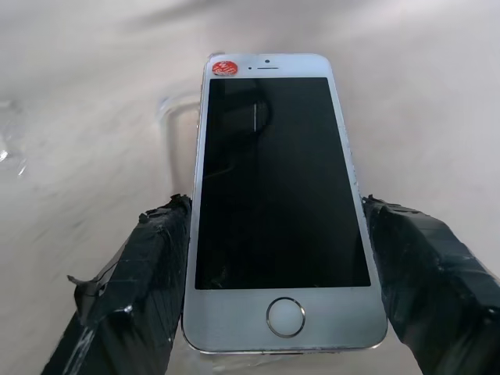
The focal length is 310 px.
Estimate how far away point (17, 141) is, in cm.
15.3
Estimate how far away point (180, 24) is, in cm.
18.5
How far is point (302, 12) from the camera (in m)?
0.186
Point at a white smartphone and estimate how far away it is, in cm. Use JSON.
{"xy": [282, 279], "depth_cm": 8.8}
